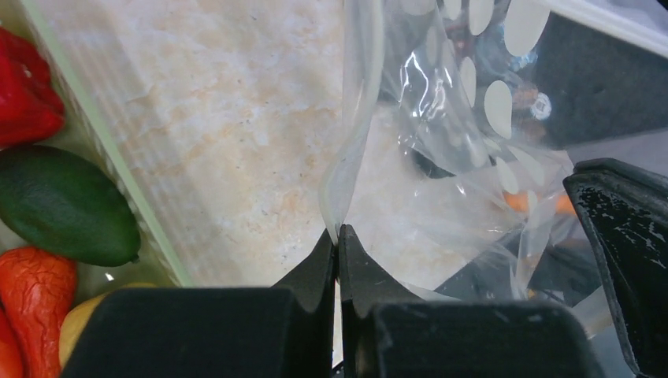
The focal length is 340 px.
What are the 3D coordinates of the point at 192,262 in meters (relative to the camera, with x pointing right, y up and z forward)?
(-0.126, -0.063, 0.290)

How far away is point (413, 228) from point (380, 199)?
0.206ft

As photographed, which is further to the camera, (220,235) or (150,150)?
(220,235)

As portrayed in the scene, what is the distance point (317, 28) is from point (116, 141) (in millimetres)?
230

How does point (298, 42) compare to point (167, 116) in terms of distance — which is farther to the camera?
point (298, 42)

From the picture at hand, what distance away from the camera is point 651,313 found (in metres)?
0.116

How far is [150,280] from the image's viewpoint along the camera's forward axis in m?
0.268

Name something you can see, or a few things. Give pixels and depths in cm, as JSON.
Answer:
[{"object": "red pepper", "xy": [24, 94], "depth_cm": 19.1}, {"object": "bag", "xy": [465, 181], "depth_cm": 37.7}]

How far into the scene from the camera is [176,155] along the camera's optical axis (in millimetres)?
289

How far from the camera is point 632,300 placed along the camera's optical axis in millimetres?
119

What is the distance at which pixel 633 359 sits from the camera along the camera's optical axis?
4.89 inches

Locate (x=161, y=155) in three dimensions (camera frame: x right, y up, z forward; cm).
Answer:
(-14.9, 2.8, 28.3)

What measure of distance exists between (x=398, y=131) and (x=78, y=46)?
0.289 metres

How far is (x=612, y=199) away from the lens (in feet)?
0.347

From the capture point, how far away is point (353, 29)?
0.383 m

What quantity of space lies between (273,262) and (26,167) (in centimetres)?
19.6

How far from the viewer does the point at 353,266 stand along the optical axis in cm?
9.7

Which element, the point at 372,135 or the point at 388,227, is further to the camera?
the point at 388,227
